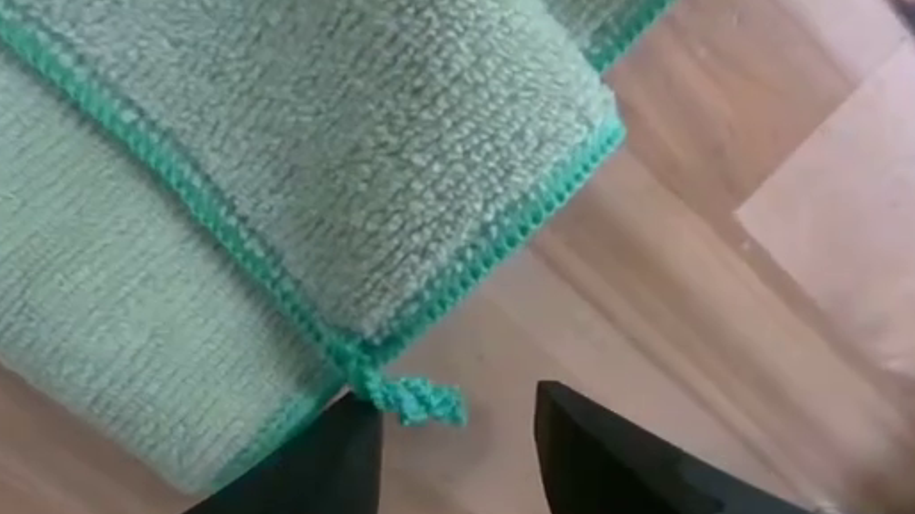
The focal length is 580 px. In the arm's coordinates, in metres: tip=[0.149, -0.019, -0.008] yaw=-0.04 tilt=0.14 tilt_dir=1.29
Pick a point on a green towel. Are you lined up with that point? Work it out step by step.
Green towel: at (371, 127)
Going straight down, the gripper lands at: (463, 394)
Error right in the image ≈ -0.017 m
Error up in the image ≈ 0.049 m
Image right, in the arm's axes = (cos(yaw), sin(yaw)) = (cos(-0.04), sin(-0.04)) = (0.999, -0.040)
Image up, in the arm's axes = (-sin(yaw), cos(yaw)) = (0.040, 0.999)
Move = error right × image right + error up × image up = -0.017 × (0.999, -0.040) + 0.049 × (0.040, 0.999) = (-0.015, 0.050) m
Target = tip + move = (0.149, -0.019) + (-0.015, 0.050) = (0.134, 0.031) m
Distance to move = √((-0.015)² + 0.050²) = 0.052 m
Lined up (within 0.02 m)? 0.052 ≥ 0.02, so no
